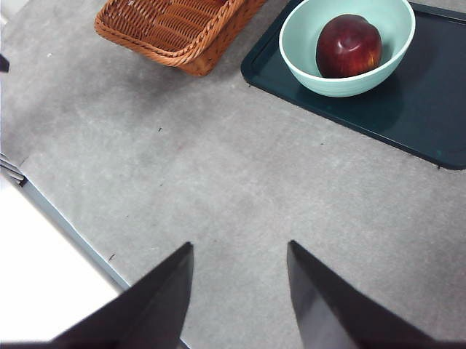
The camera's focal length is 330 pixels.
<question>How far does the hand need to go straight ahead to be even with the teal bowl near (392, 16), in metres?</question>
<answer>0.245 metres or so.</answer>
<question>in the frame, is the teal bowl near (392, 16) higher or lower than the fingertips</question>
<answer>The teal bowl near (392, 16) is higher in the frame.</answer>
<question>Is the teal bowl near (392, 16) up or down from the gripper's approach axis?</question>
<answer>It's up.</answer>
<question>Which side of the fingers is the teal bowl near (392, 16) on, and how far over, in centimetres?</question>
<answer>My estimate is 14.6 centimetres right.</answer>
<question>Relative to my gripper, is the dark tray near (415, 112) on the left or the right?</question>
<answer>Right.</answer>
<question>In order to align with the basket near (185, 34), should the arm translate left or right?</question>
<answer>Going by the photo, left.</answer>
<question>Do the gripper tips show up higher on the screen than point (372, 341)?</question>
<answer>Yes.</answer>
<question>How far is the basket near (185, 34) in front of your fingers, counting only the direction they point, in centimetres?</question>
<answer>38.6 centimetres from the fingertips.</answer>
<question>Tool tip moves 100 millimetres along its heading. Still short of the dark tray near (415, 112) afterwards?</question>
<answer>yes</answer>
